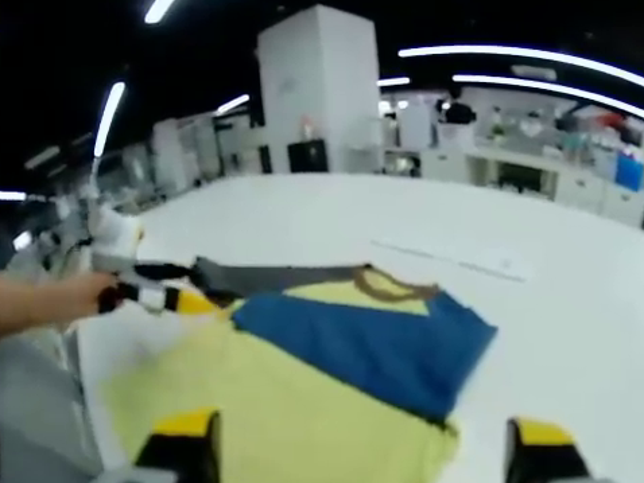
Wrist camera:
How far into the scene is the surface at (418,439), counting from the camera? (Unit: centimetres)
About 17.6 centimetres
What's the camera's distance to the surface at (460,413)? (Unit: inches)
About 7.8 inches
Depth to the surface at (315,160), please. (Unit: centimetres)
About 279.6 centimetres
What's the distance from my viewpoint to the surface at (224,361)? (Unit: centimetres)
About 30.4 centimetres
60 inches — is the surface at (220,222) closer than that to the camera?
Yes
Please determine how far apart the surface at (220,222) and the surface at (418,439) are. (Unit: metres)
About 0.830 metres
